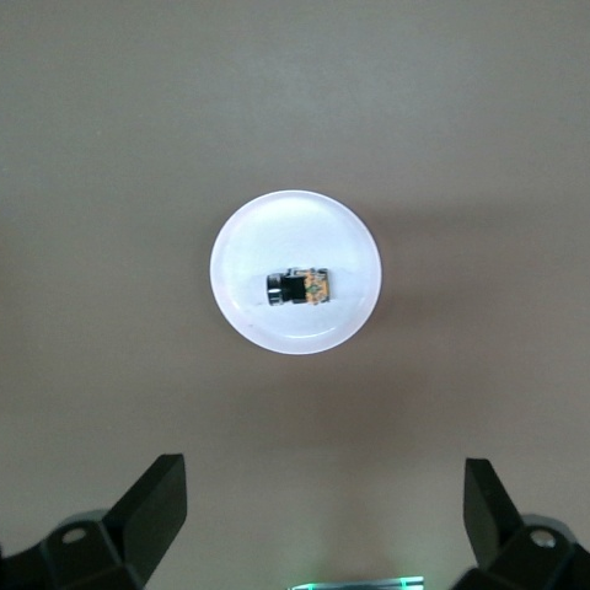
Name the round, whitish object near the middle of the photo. A plate
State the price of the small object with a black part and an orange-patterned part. Can't tell from the photo
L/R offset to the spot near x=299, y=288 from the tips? left: 5.1 cm
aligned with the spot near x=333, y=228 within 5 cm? no
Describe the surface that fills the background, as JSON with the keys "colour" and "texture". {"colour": "greyish brown", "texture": "smooth"}
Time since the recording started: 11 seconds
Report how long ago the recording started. The recording started 11 seconds ago.
